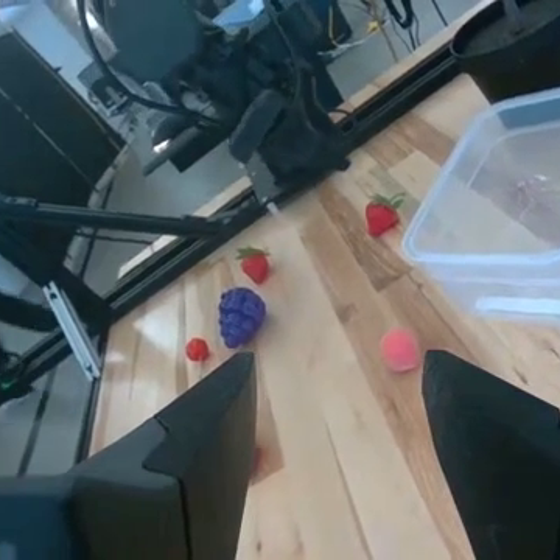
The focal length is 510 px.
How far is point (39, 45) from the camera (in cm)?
407.0
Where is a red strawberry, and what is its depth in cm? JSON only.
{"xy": [254, 263], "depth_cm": 59.1}
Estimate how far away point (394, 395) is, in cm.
37.7
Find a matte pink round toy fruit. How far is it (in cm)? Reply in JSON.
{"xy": [400, 347], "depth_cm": 37.9}
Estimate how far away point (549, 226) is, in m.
0.403
